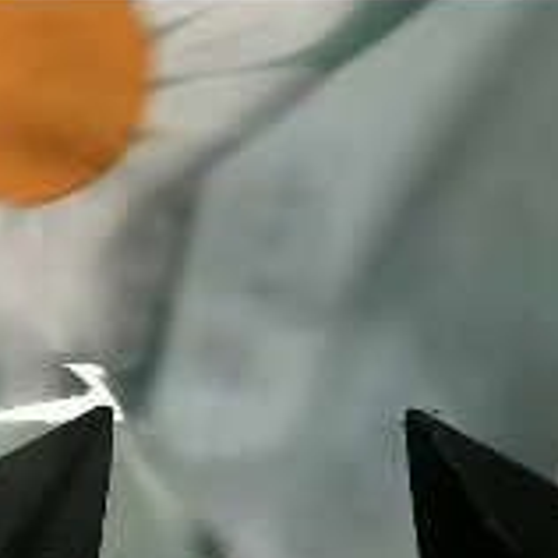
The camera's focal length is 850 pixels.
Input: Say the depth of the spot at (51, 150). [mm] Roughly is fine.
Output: about 144 mm
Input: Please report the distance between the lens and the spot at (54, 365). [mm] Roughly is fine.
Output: about 168 mm
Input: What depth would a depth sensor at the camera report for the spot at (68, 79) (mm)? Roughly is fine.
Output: about 140 mm
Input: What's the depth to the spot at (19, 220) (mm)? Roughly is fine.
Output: about 150 mm
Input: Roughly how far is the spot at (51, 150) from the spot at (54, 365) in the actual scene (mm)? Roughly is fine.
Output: about 46 mm
